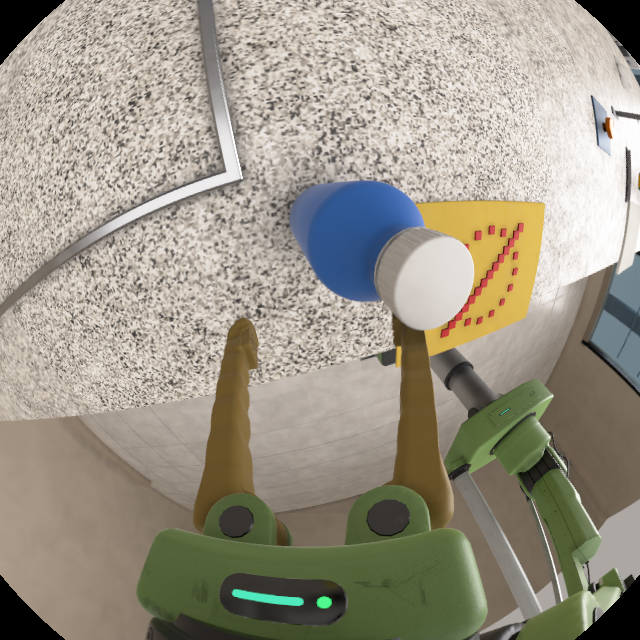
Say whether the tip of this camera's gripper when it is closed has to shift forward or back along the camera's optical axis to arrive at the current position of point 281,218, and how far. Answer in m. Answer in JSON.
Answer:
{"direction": "forward", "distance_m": 0.095}

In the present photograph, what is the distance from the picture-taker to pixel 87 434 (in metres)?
1.49

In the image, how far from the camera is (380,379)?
1814mm

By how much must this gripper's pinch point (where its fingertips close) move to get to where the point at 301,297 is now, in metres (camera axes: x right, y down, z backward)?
(-0.026, -0.029, -0.152)

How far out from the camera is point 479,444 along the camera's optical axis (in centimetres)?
51.1

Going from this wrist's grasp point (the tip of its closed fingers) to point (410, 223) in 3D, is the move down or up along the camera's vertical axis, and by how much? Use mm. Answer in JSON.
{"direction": "up", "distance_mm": 50}

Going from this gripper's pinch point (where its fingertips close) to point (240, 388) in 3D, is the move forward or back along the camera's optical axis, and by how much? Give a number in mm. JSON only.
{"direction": "back", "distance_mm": 71}

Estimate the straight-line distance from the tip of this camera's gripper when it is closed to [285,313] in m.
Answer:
0.17

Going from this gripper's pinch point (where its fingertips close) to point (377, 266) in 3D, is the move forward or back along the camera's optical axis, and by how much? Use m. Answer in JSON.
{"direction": "back", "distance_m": 0.072}

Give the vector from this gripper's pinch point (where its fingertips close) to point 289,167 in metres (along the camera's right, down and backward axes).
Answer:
(-0.036, -0.171, -0.066)

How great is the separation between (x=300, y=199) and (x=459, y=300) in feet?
0.60

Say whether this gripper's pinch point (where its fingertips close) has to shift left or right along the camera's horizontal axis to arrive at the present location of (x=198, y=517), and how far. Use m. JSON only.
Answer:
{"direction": "left", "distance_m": 0.034}

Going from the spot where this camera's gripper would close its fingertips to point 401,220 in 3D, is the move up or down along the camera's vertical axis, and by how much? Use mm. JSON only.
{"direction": "up", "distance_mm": 51}

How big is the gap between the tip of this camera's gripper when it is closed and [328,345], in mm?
205

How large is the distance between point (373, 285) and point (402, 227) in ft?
0.11

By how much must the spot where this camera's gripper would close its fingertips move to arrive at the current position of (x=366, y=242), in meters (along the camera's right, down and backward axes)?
(0.021, -0.038, 0.057)

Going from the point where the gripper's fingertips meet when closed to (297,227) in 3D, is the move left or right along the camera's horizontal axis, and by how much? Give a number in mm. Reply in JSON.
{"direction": "left", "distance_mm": 20}

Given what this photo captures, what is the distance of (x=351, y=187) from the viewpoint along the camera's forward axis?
128mm

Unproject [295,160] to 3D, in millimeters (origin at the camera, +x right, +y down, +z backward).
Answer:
(-28, -179, -236)

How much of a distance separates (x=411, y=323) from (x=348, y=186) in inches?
3.51
